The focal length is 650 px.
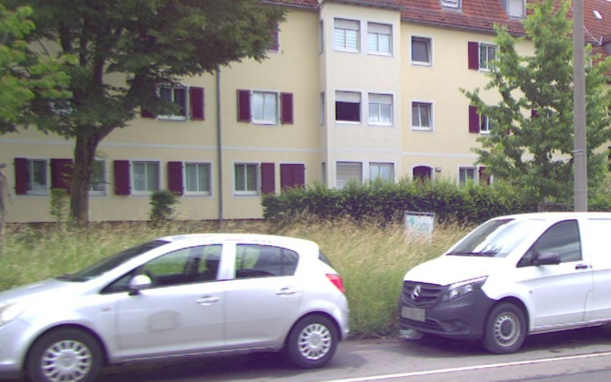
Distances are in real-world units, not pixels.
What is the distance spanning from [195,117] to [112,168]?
365cm

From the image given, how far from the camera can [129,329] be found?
661 centimetres

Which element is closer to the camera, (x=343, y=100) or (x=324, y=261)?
(x=324, y=261)

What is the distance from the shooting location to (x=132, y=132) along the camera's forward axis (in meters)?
26.5

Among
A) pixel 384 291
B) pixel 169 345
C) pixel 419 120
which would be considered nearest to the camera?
pixel 169 345

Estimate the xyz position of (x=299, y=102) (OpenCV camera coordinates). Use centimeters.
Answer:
(-17, -360, 2833)

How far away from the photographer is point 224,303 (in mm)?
6981

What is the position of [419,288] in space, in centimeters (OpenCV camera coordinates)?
(152, 126, 858)

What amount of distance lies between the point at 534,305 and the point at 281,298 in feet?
11.5

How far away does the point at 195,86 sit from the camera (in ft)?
89.2

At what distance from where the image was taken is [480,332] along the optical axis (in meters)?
8.02

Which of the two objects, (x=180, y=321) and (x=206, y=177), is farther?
(x=206, y=177)

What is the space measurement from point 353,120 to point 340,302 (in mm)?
20754

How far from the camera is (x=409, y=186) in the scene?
2148 cm

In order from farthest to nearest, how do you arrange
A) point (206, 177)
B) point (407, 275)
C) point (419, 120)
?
point (419, 120) > point (206, 177) > point (407, 275)

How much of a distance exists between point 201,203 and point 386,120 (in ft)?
27.9

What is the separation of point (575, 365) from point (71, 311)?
17.4 feet

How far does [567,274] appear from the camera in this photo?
8.55 metres

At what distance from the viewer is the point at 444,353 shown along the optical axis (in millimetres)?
7795

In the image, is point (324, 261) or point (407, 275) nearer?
point (324, 261)

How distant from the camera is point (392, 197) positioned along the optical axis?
2142 cm

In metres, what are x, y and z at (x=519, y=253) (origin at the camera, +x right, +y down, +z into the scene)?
(2.85, 0.79, 8.33)

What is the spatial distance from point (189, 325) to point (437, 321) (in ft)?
10.3
